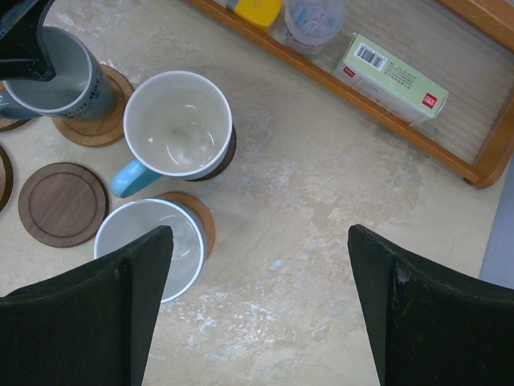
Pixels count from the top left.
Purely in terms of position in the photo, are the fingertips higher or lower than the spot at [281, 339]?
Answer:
Higher
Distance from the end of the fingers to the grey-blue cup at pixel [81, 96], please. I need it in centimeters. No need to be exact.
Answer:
Roughly 20 centimetres
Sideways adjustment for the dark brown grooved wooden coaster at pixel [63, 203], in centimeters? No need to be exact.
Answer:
Left 21 centimetres
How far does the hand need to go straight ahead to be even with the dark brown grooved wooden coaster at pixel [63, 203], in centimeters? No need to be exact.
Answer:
Roughly 12 centimetres
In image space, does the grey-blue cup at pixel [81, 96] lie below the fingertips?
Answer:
No
